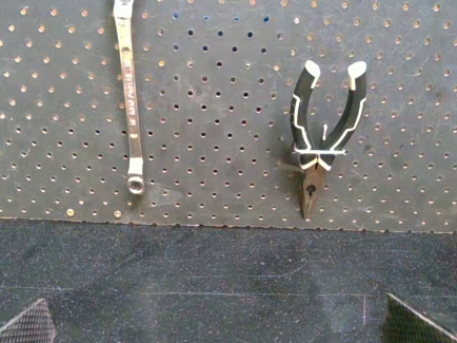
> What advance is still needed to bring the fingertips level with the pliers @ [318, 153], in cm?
22.1
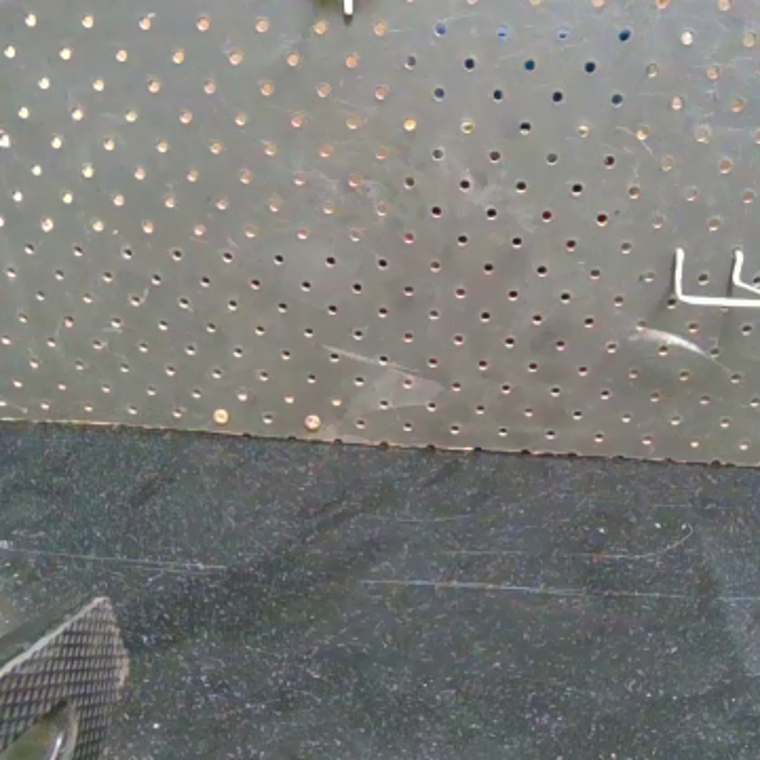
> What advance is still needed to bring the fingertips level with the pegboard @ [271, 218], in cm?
25.6
